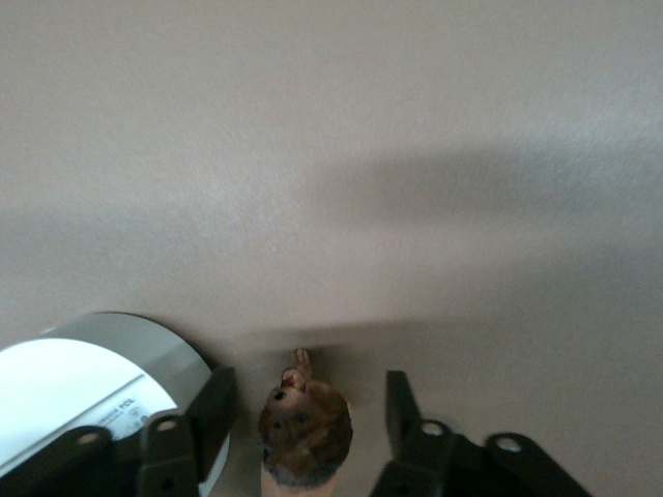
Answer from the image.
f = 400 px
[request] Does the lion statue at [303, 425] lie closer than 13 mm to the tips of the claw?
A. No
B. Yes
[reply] A
